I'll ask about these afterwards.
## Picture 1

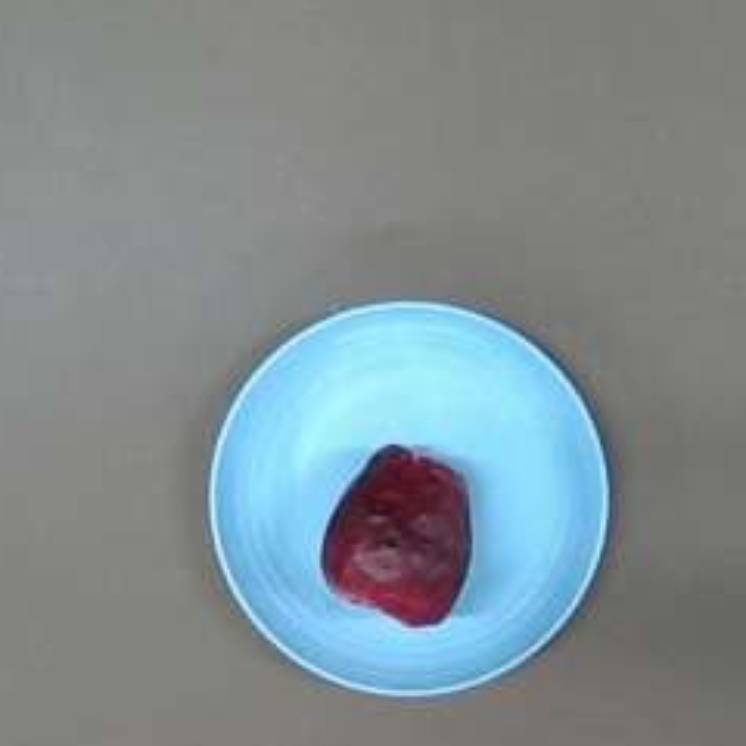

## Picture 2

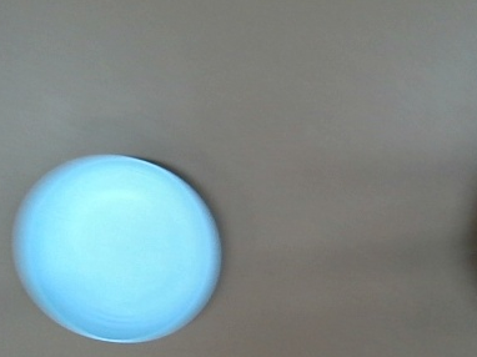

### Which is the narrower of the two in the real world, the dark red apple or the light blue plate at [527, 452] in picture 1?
dark red apple

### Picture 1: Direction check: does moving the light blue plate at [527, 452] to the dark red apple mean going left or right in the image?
left

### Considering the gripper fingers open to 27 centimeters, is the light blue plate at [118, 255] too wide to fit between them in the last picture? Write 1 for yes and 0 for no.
0

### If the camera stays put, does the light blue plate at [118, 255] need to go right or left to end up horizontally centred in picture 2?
right

